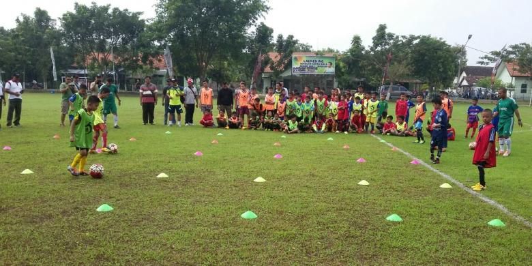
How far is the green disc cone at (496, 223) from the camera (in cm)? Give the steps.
Edge pixels: (487, 223), (505, 224)
Actual size ~ 22.6 cm
Size in pixels = sqrt((505 - 487)**2 + (224 - 223)**2) = 18 px
Focal length ~ 420 px
Distance from the camera = focal length * actual size / size in pixels = 420 * 22.6 / 18 = 527.3 cm
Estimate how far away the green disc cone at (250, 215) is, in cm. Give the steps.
Edge pixels: (240, 215), (257, 215)
Actual size ~ 21.2 cm
Size in pixels = 257 - 240 = 17 px
Distance from the camera = focal length * actual size / size in pixels = 420 * 21.2 / 17 = 523.8 cm
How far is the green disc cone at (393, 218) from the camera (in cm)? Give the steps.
Edge pixels: (385, 218), (402, 219)
Actual size ~ 21.2 cm
Size in pixels = sqrt((402 - 385)**2 + (219 - 218)**2) = 17 px
Distance from the camera = focal length * actual size / size in pixels = 420 * 21.2 / 17 = 523.8 cm
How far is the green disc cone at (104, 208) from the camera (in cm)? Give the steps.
Edge pixels: (96, 209), (113, 208)
Actual size ~ 22.2 cm
Size in pixels = sqrt((113 - 96)**2 + (209 - 208)**2) = 17 px
Distance from the camera = focal length * actual size / size in pixels = 420 * 22.2 / 17 = 548.5 cm
